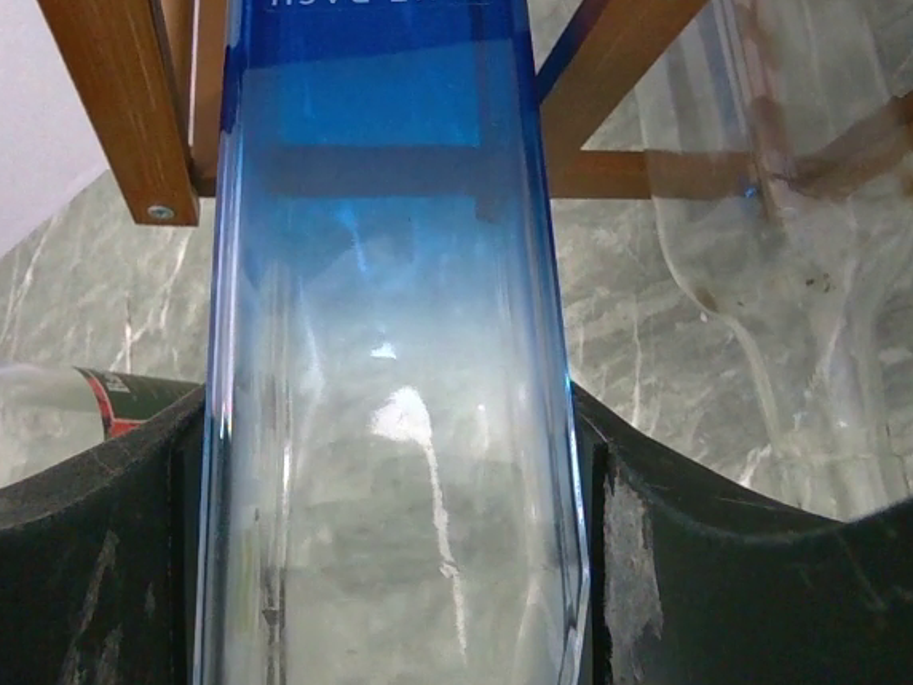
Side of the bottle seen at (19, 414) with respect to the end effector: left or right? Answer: For the bottle seen at (19, 414), it's left.
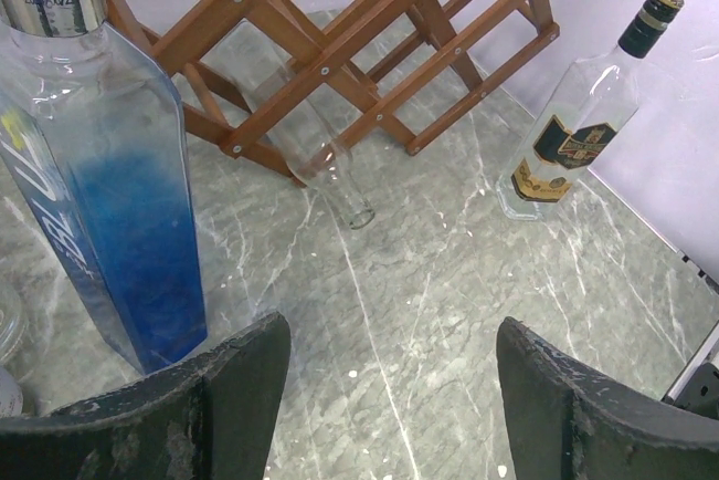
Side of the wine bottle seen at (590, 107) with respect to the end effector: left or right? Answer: For the wine bottle seen at (590, 107), it's right.
